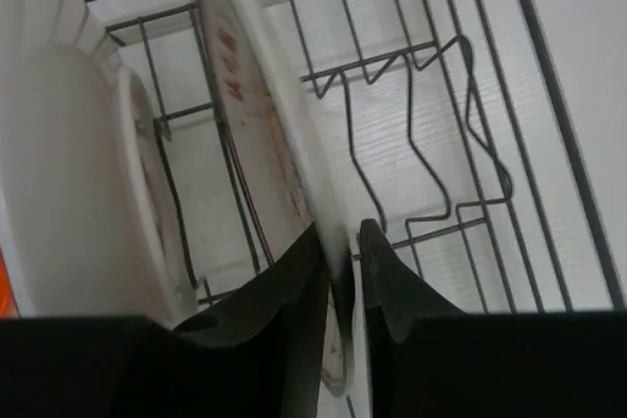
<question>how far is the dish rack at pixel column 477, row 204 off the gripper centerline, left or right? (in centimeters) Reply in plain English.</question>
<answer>In the left-right direction, the dish rack is displaced from the claw by 7.8 centimetres right.</answer>
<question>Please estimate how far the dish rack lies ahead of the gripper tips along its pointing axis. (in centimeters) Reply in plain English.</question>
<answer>The axial distance from the jaws to the dish rack is 9.5 centimetres.</answer>
